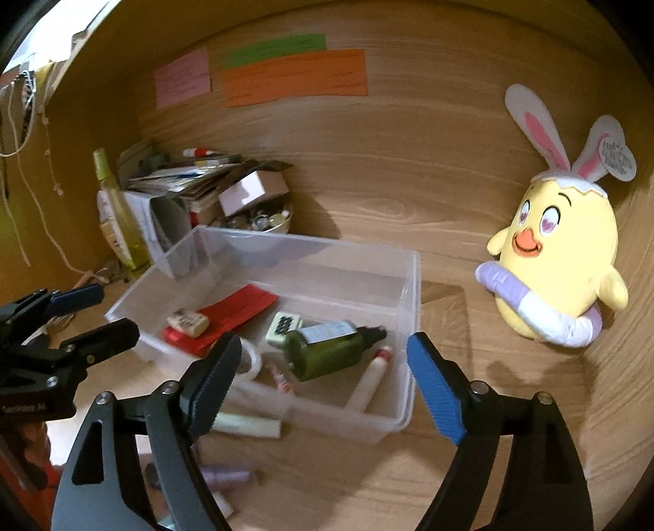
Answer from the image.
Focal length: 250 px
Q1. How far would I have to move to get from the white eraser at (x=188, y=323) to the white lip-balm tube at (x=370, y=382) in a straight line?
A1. ~171 mm

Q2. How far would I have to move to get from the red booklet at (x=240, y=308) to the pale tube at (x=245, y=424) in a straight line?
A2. ~131 mm

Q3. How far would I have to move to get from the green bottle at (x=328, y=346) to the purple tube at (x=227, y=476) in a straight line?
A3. ~127 mm

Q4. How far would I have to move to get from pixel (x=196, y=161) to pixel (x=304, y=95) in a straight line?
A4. ~196 mm

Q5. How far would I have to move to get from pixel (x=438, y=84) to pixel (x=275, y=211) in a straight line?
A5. ~269 mm

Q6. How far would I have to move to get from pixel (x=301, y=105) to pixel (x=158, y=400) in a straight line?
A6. ~339 mm

